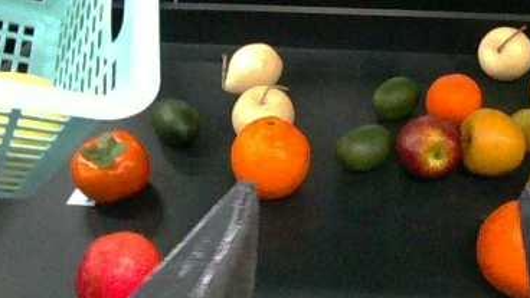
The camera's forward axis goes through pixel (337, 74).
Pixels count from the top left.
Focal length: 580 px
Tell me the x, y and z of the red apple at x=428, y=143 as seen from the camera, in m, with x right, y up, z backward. [0.113, -0.085, -0.713]
